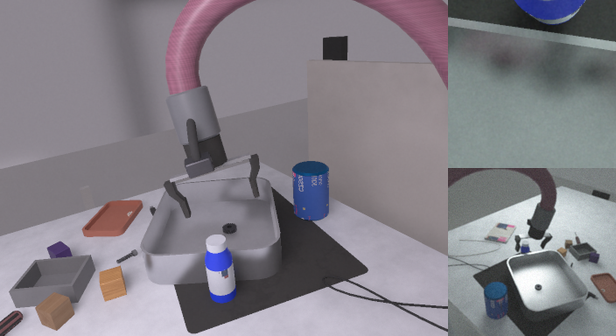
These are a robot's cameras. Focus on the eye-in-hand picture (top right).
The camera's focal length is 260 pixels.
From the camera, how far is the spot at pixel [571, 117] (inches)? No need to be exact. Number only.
8
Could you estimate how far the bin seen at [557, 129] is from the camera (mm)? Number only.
206
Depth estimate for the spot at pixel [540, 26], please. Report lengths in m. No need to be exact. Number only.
0.20
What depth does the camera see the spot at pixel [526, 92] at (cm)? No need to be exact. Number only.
20
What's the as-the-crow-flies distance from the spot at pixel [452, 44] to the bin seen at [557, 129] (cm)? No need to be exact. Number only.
11
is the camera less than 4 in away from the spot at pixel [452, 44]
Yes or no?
no
